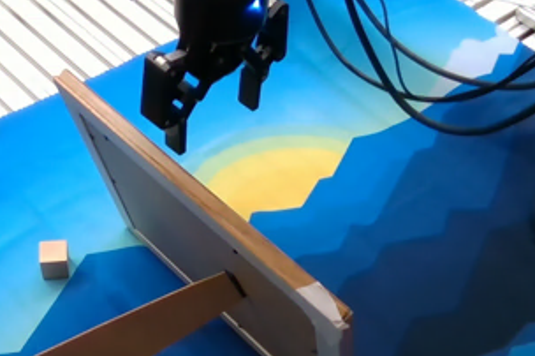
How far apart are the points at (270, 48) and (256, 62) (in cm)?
3.9
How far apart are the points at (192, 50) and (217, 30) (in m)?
0.029
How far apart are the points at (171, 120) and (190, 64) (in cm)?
5.3
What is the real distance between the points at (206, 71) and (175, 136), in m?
0.067
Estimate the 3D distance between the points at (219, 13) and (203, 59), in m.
0.051
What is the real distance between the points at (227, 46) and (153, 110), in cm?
8.0
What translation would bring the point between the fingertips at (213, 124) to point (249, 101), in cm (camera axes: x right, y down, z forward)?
3.3, -2.4, 1.4
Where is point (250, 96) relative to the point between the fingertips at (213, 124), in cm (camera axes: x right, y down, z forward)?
3.4, -2.7, 0.7
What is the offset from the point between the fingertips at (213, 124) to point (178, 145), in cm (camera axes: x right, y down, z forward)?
-3.2, 2.5, -3.0
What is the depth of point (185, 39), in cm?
64.6
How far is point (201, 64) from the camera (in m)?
0.661
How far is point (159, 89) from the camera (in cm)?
65.1
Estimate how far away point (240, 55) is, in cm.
68.9
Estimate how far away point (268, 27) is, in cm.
70.2
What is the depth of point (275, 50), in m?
0.721
